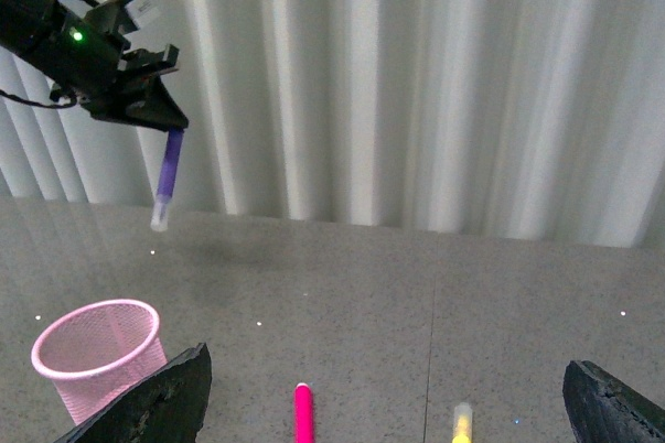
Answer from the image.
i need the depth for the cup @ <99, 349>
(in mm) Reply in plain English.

362 mm from the camera.

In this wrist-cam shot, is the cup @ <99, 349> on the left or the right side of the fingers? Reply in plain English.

The cup @ <99, 349>? left.

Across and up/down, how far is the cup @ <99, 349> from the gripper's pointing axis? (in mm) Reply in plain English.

Move 219 mm to the left and 170 mm down.

